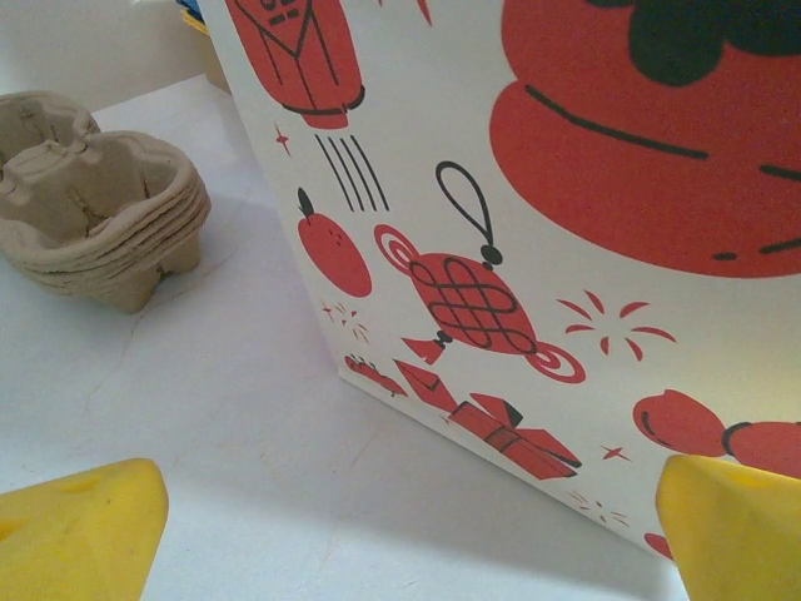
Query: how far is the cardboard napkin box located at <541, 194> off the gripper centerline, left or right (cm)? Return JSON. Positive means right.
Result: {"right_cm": 2.6}
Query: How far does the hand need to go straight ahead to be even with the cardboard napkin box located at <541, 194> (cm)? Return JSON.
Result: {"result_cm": 2.9}
